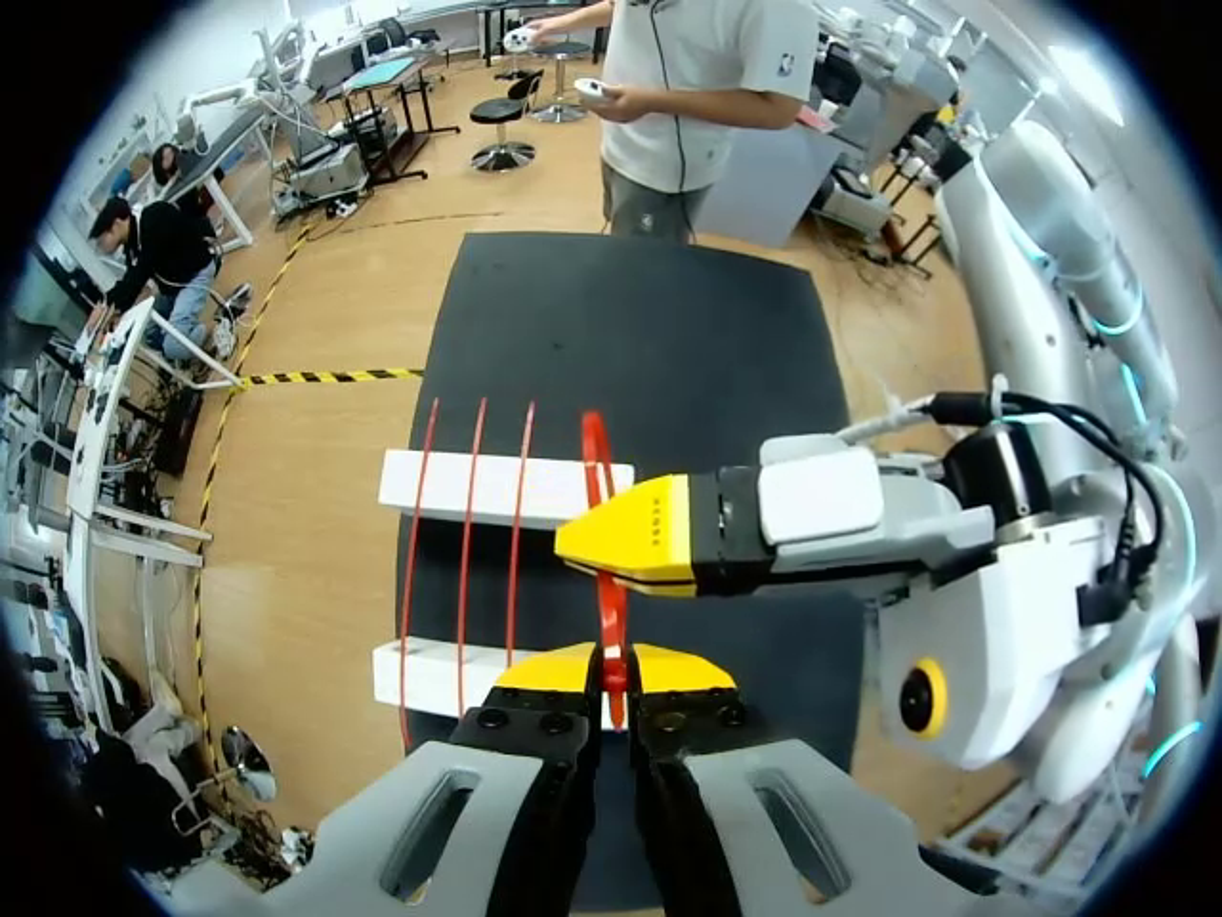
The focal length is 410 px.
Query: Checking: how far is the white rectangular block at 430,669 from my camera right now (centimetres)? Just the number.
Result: 34.8
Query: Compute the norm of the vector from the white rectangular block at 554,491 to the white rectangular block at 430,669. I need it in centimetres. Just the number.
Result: 23.2
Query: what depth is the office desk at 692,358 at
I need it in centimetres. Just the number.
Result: 60.1
